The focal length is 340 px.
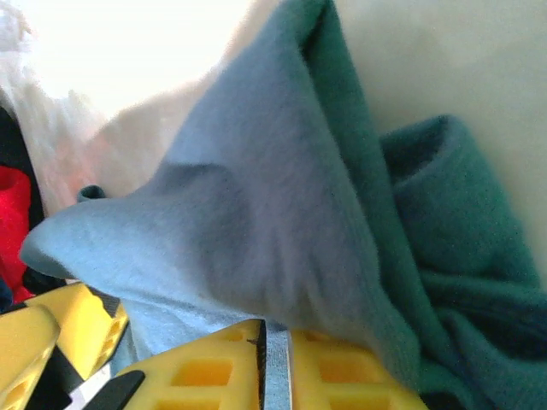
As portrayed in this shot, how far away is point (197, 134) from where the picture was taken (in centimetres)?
9.6

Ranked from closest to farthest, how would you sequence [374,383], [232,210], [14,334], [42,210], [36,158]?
[374,383] < [232,210] < [14,334] < [36,158] < [42,210]

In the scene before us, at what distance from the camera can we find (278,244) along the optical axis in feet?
0.27

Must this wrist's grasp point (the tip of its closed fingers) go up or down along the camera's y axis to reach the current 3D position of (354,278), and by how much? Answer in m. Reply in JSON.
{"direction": "up", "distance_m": 0.021}

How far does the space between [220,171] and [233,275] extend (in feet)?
0.10

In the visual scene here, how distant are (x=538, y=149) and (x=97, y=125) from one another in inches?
6.87

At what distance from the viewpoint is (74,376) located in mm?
191

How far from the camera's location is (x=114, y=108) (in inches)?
5.75

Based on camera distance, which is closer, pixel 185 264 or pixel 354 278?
pixel 354 278

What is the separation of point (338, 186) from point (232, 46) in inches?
1.92

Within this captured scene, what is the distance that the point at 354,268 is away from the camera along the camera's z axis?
69mm

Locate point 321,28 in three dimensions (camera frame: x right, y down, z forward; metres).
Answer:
(0.010, -0.037, 0.068)

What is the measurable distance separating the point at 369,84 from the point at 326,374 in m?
0.06

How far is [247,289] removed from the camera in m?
0.09

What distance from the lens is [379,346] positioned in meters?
0.07

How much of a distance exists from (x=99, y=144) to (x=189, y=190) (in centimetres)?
9.6

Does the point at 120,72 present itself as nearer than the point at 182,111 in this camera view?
No

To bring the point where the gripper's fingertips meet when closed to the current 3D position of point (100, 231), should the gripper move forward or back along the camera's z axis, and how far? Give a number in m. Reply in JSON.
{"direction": "forward", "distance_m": 0.030}

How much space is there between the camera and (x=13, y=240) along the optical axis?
312mm

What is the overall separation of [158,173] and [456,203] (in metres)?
0.10

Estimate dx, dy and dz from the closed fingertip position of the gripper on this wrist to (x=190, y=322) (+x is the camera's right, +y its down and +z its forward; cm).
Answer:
(-3.4, 1.0, 3.9)

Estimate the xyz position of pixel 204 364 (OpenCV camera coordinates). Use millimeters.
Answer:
(-15, 33, 71)

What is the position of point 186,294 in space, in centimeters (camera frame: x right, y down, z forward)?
(-2.8, 2.7, 10.6)

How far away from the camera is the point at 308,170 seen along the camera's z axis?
0.07m

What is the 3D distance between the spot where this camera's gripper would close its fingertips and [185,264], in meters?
0.03

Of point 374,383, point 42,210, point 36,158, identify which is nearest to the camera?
point 374,383

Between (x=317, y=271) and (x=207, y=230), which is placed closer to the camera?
(x=317, y=271)
